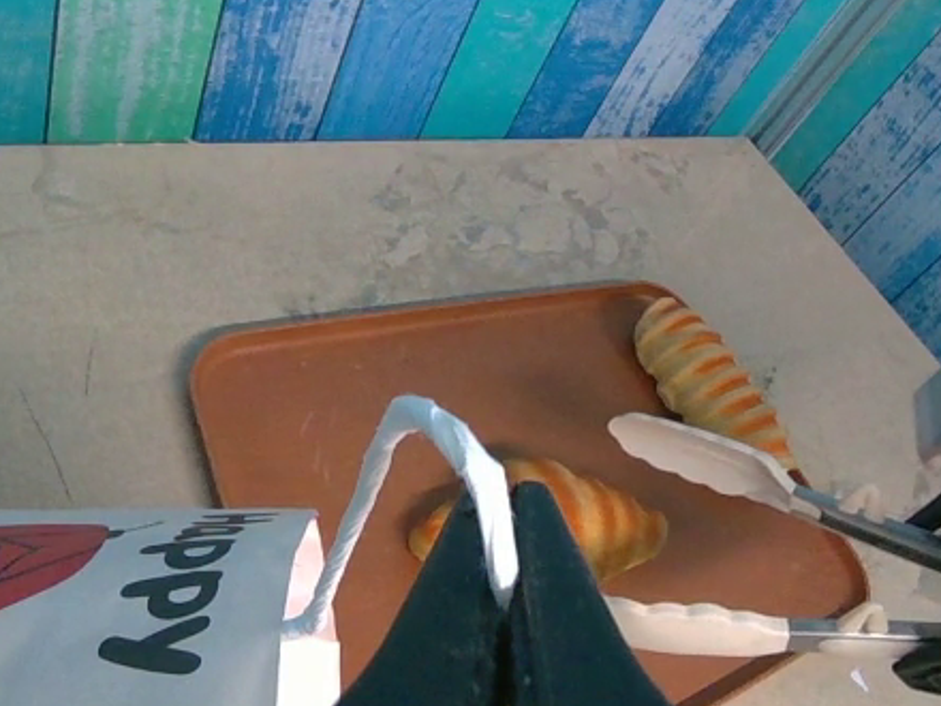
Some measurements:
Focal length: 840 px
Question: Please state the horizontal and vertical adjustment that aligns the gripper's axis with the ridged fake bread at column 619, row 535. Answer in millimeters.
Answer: 63 mm to the right / 275 mm down.

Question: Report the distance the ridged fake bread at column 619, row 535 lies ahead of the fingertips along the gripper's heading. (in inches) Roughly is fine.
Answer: 10 in.

